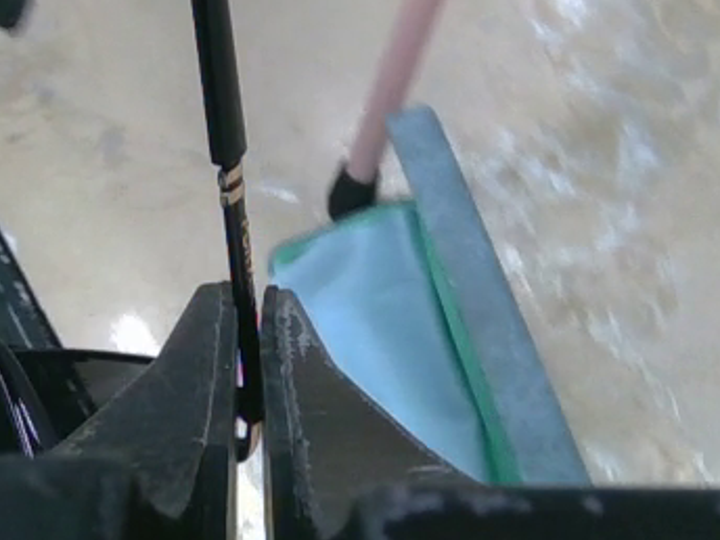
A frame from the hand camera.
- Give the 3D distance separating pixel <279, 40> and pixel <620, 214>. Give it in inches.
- 7.0 in
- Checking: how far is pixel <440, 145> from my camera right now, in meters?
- 0.297 m
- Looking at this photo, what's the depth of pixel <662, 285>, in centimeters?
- 34.9 cm
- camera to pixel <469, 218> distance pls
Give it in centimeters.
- 28.6 cm
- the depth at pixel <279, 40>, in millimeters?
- 430 mm
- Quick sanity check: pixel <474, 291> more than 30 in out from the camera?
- no
